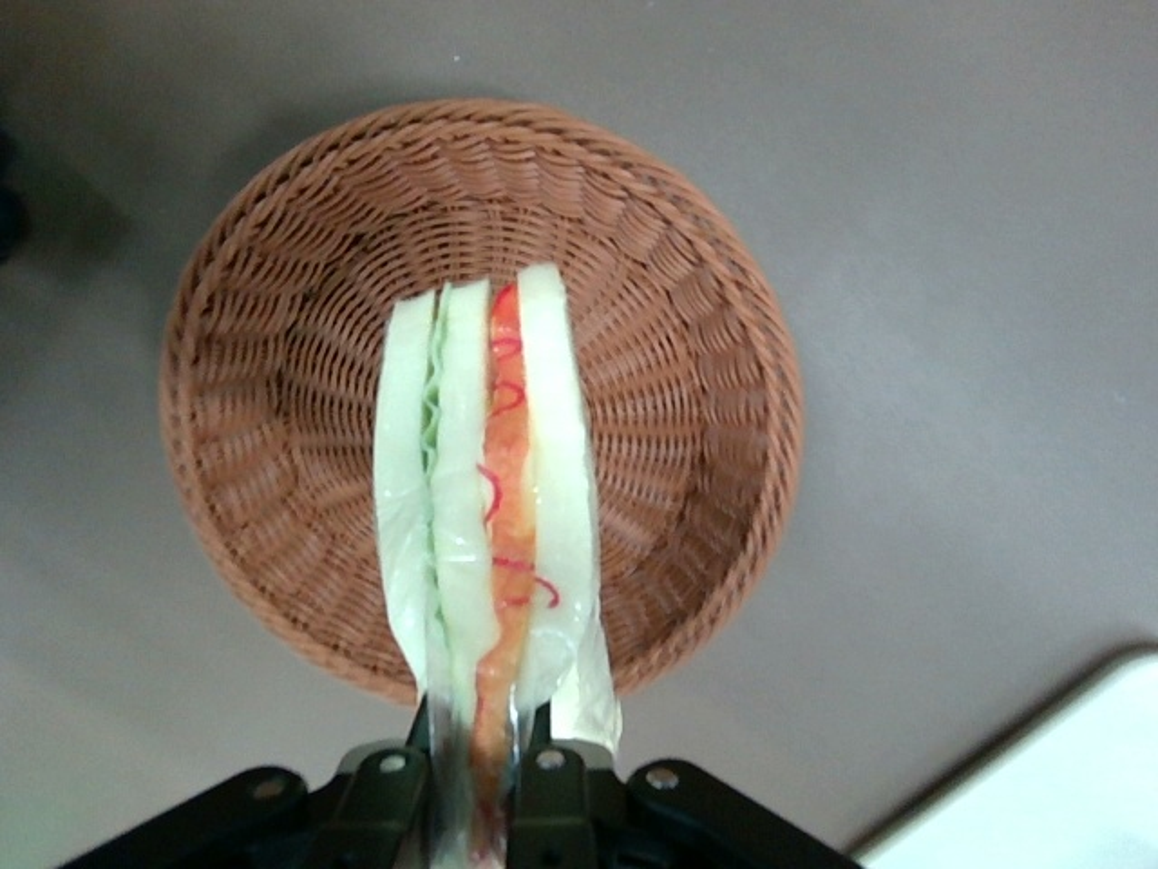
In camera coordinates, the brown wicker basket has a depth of 34.2 centimeters.
